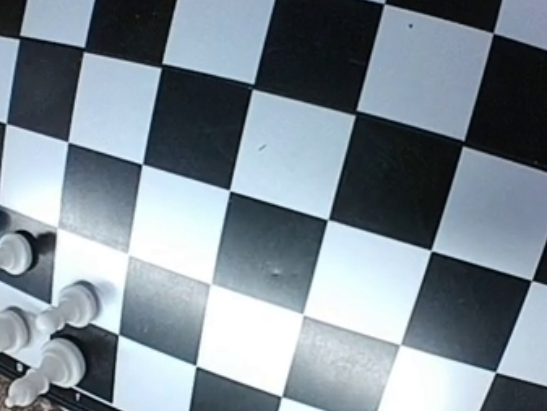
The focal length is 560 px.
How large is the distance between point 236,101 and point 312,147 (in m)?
0.027

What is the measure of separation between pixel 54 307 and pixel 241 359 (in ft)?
0.220

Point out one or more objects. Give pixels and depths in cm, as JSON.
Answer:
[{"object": "board", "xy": [314, 160], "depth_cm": 16.1}]

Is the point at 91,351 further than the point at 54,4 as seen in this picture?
Yes

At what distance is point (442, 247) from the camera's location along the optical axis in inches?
6.10

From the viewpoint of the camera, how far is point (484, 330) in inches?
6.11

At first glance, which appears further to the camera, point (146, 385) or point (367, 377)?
point (146, 385)

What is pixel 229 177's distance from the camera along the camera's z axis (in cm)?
17.0

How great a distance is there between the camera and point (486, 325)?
15.5 centimetres

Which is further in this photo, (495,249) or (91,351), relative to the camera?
(91,351)

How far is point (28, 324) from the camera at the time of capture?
0.679 feet

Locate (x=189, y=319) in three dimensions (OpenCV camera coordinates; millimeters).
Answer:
(-29, 38, 183)

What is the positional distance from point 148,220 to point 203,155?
0.030 metres

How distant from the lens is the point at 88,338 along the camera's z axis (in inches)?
7.79

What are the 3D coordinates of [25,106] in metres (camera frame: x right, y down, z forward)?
(-0.091, -0.036, 0.189)

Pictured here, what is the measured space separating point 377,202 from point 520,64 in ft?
0.186

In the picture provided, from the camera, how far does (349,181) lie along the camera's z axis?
0.159 metres

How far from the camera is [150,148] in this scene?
0.176 m
